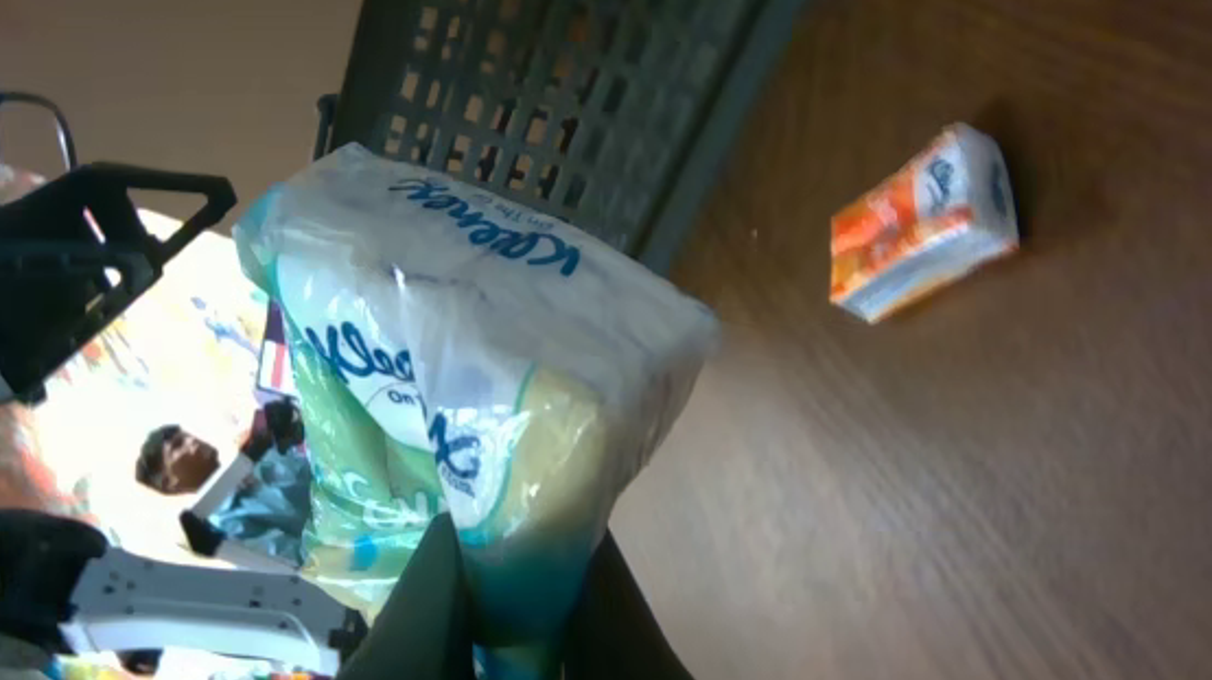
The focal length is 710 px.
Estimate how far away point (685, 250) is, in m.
0.549
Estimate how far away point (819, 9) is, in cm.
45.5
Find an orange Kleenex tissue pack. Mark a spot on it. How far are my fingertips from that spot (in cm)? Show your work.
Where the fingertips would meet: pixel (504, 553), depth: about 9.5 cm
Orange Kleenex tissue pack: pixel (928, 226), depth: about 27.5 cm
Ahead = object depth - fingertip depth = 27.5 - 9.5 = 18.0 cm
Right of the fingertips: about 16.5 cm
Down from the fingertips: about -6.1 cm
Total distance = sqrt(ahead^2 + right^2 + down^2) = sqrt(18.0^2 + 16.5^2 + (-6.1)^2) = 25.2 cm
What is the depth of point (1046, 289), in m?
0.249
